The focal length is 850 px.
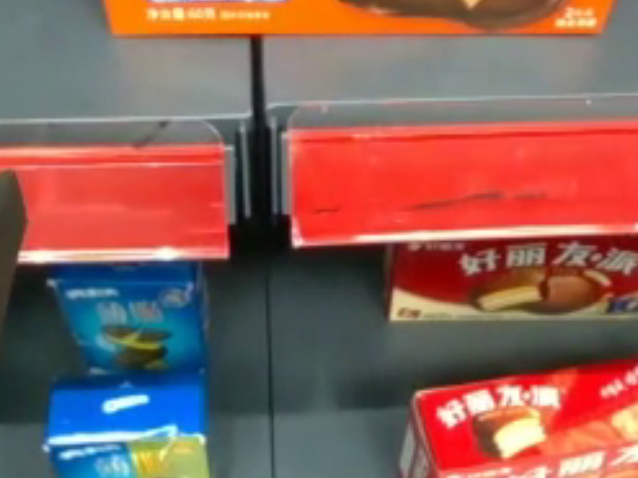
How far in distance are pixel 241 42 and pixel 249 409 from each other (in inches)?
15.98

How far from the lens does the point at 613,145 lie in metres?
0.286

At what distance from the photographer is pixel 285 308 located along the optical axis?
0.702 m

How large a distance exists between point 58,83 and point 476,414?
359 mm

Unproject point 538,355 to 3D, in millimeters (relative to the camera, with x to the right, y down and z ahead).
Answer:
(175, 93, 680)

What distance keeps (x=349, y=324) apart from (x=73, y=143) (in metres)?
0.437

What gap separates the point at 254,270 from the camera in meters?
0.722

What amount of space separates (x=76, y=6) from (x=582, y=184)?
0.193 metres

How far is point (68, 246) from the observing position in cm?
28.8

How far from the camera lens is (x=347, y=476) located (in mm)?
624

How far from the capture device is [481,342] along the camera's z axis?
686 millimetres

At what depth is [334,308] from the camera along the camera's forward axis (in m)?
0.703

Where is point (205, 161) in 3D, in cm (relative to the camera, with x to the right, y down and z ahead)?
(-3.7, -2.6, 27.8)

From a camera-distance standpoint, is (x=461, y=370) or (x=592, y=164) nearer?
(x=592, y=164)

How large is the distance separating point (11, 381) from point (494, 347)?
0.383m

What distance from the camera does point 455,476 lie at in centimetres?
52.7

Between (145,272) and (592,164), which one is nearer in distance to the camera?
(592,164)

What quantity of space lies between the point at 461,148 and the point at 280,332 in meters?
0.429

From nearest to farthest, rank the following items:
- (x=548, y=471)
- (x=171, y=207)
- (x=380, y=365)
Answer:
(x=171, y=207) → (x=548, y=471) → (x=380, y=365)

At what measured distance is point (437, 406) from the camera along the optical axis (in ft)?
1.792

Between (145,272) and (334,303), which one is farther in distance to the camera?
(334,303)

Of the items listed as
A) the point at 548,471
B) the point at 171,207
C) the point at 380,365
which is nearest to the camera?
the point at 171,207

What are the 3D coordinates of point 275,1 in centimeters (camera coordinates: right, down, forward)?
(-1.5, -8.3, 29.2)
